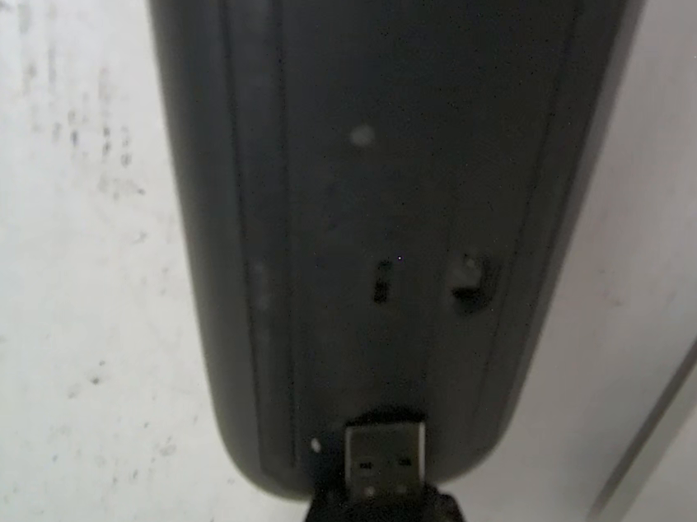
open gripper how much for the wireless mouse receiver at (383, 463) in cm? 1.3cm
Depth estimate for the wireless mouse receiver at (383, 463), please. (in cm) 8.6cm
